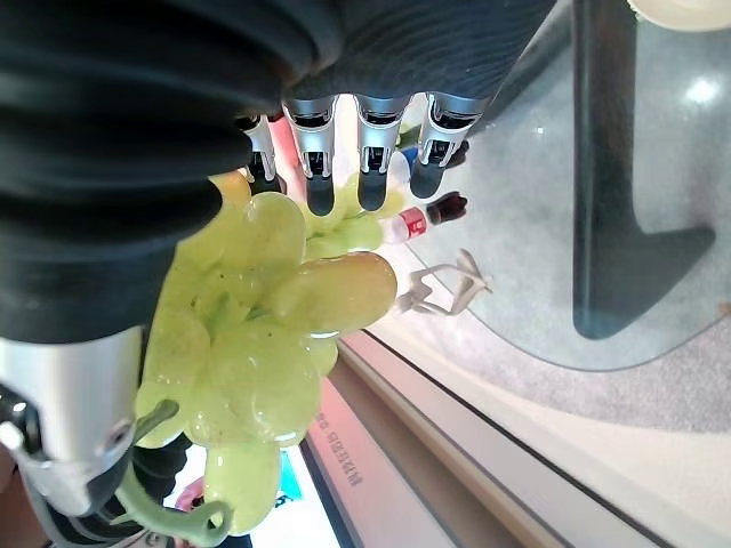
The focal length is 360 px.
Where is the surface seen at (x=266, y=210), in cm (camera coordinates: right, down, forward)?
(-2.9, -2.8, 12.6)

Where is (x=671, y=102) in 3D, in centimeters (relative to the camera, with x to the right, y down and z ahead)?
(34.0, -20.0, 37.7)

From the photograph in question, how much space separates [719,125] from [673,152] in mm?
48

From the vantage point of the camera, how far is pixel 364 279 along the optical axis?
9.2 cm

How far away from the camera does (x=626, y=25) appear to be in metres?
0.378

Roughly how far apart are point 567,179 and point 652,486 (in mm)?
1046

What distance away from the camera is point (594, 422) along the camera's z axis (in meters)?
1.156

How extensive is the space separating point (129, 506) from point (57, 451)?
41mm

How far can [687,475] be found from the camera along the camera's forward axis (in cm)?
94.7

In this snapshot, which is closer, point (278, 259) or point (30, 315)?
point (30, 315)

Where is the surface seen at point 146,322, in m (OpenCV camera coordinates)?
(-0.036, 0.006, 0.064)

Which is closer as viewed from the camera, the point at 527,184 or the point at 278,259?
the point at 278,259

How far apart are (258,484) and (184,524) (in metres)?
0.023

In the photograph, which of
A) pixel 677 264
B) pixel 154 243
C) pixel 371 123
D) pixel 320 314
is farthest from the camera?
pixel 677 264

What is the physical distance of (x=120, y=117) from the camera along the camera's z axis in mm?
43

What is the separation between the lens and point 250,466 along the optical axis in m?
0.115

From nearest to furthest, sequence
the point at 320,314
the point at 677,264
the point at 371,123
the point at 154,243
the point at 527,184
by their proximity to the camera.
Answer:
the point at 154,243 < the point at 320,314 < the point at 371,123 < the point at 677,264 < the point at 527,184

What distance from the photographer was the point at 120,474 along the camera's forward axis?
0.078 m

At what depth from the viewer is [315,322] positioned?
0.094 meters

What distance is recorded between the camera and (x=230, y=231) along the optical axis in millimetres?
121

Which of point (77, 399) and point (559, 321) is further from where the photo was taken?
point (559, 321)

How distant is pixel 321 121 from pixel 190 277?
6.3 centimetres
